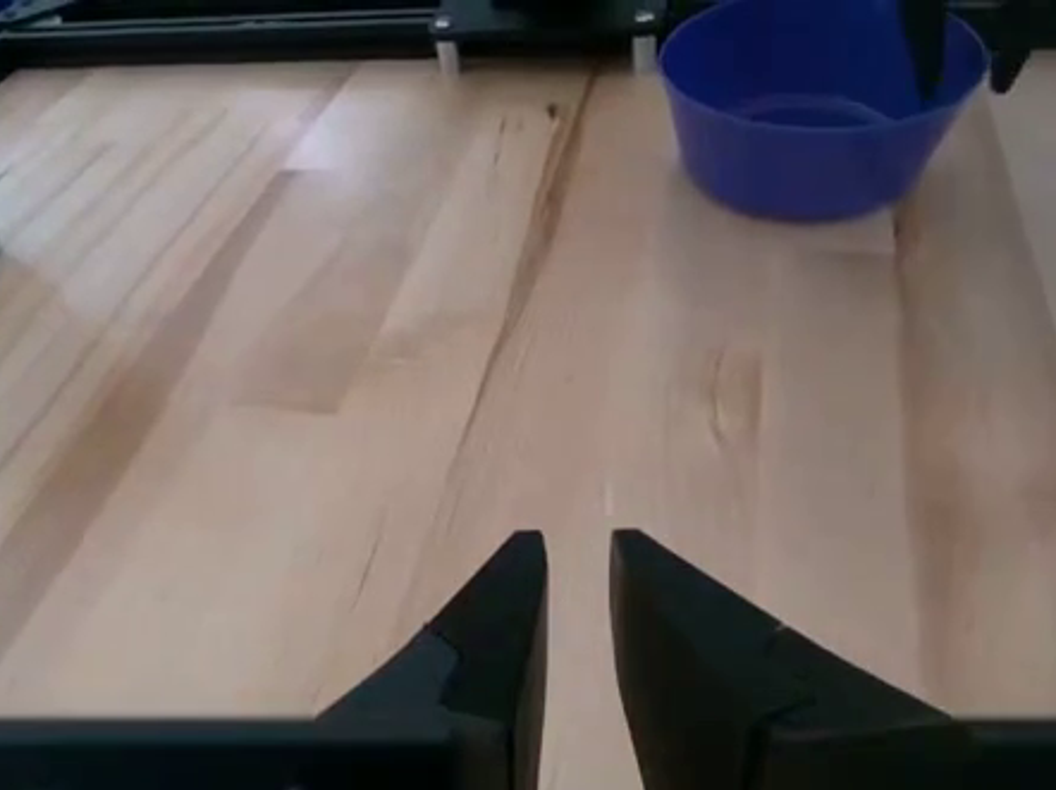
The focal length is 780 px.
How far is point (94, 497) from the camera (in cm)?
26.0
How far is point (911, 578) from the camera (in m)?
0.207
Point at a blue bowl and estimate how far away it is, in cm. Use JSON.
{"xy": [808, 132], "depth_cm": 27.1}
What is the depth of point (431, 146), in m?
0.386
